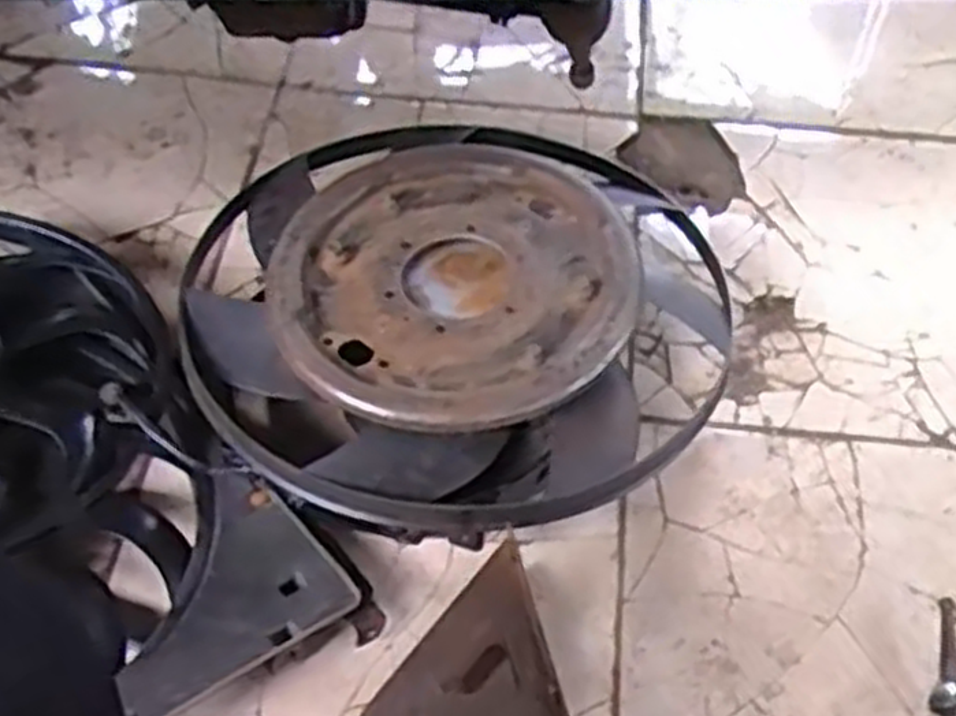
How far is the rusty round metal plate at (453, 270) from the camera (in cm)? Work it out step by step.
Edge pixels: (264, 286), (643, 286)
Physical size: about 31.6 cm
Size in the image = 643 - 264 = 379 px
Focal length: about 1050 px
Distance = focal length * physical size / size in the image = 1050 * 31.6 / 379 = 87.5 cm
